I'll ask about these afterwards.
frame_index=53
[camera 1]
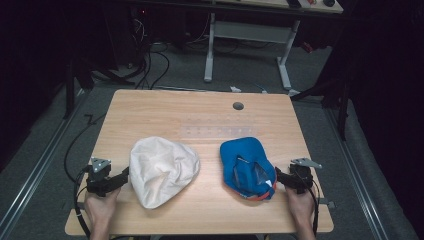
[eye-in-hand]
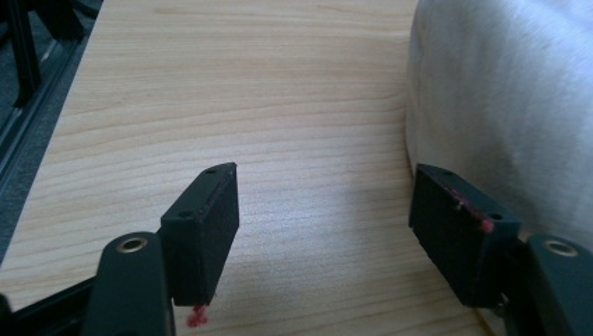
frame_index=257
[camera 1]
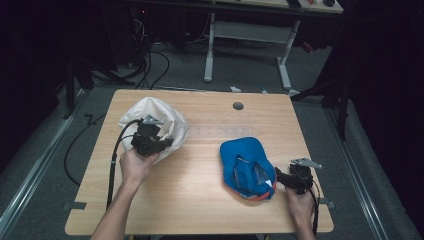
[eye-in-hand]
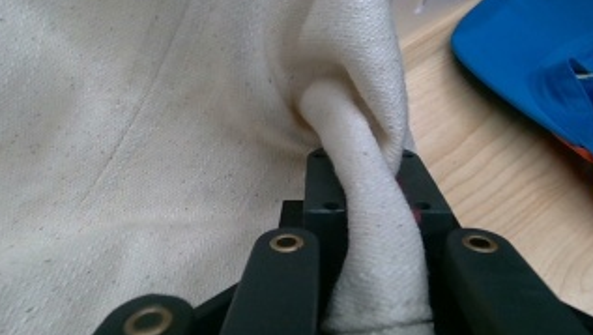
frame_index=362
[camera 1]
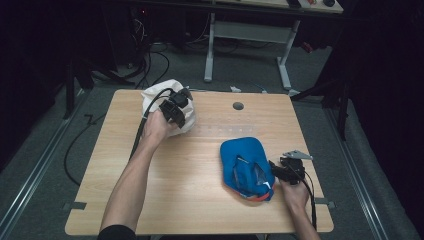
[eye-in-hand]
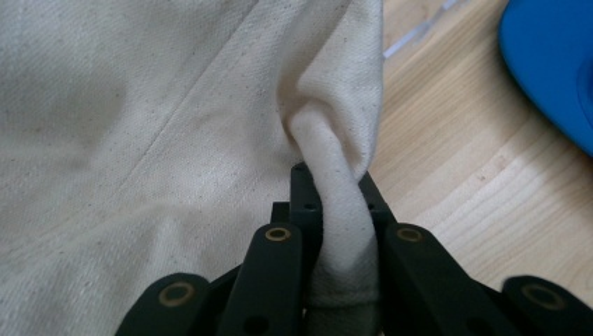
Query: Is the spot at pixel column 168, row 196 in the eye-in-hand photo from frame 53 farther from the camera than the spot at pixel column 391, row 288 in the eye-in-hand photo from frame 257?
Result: yes
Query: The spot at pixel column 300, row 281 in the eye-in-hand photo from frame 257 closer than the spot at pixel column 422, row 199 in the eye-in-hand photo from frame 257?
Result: yes
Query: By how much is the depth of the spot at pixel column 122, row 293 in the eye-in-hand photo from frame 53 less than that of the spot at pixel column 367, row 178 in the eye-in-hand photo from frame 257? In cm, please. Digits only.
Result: 3.2
